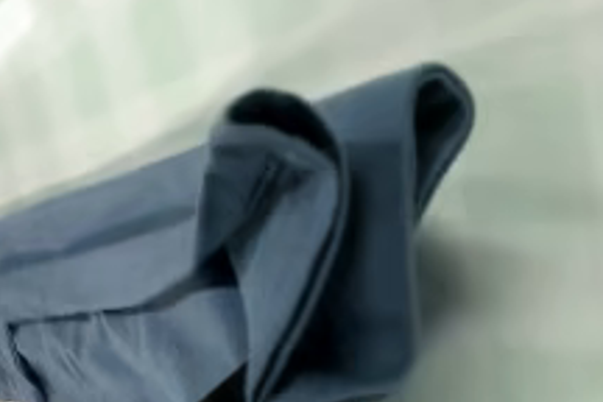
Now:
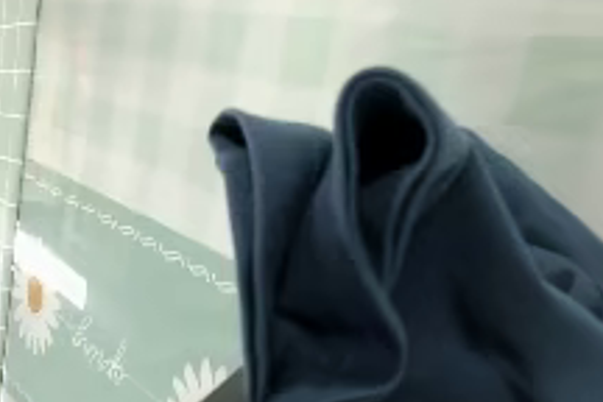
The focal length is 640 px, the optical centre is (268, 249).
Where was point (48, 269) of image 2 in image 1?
out of view
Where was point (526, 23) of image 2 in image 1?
[45, 179]
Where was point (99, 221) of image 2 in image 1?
out of view
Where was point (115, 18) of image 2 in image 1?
out of view
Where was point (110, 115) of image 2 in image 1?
out of view
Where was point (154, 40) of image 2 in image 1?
out of view
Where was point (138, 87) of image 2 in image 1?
out of view
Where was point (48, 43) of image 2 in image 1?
out of view
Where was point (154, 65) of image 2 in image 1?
out of view
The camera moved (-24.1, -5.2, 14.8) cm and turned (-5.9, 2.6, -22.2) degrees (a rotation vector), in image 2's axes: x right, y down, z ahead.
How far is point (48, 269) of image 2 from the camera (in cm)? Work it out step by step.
Same point in image 1: out of view, so can't triangulate
Estimated depth ~ 64.9 cm
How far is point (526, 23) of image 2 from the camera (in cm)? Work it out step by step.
Same point in image 1: (45, 179)
Lens distortion: small
Corrected for the turn = (45, 179) rotated by (5.9, -2.6, 22.2) degrees = (65, 23)
Disparity in x = 65 - 526 = -461 px
Pixels from centre = 65 - 268 = -203 px
Depth = (focal length * move right - pixels from centre * move ahead) / disparity = (640 * (-24.1) - (-203) * 14.8) / (-461) = (-15424 - (-3004.4)) / (-461) = -12419.6 / (-461) = 26.9 cm
